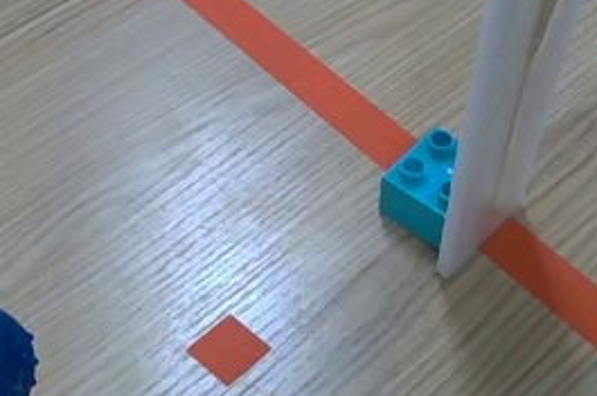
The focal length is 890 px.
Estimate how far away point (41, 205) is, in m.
0.32
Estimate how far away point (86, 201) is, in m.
0.32
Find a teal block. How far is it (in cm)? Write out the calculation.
Location: (424, 183)
Opposite edges: (408, 232), (425, 135)
Size in pixels = sqrt((425 - 408)^2 + (232 - 135)^2) = 98 px
Actual size: about 3.5 cm
Distance = focal length * actual size / size in pixels = 890 * 3.5 / 98 = 31.8 cm
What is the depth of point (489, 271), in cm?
30.8
